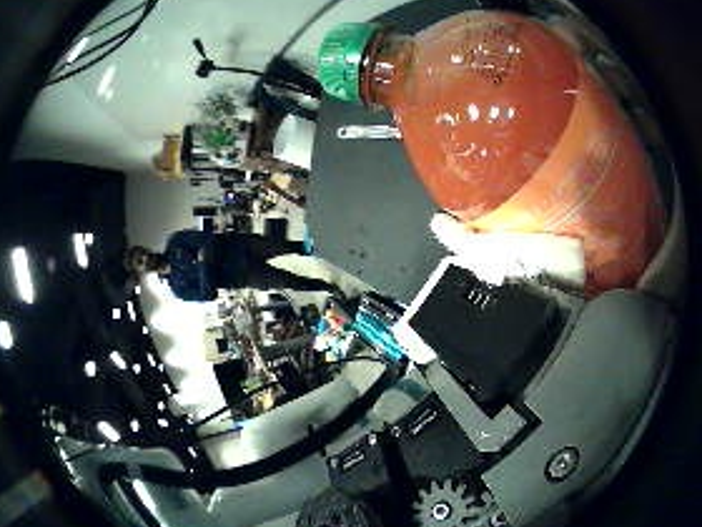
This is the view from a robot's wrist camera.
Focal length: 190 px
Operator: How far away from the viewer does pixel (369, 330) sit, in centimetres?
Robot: 64.9 cm
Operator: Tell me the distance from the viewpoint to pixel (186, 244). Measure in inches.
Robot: 38.9 in
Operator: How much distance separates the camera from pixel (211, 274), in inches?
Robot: 40.4 in
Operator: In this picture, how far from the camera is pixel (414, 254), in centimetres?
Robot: 39.2 cm
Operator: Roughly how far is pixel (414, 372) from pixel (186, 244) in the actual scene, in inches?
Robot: 54.5 in
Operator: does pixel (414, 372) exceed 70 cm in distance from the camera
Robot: no
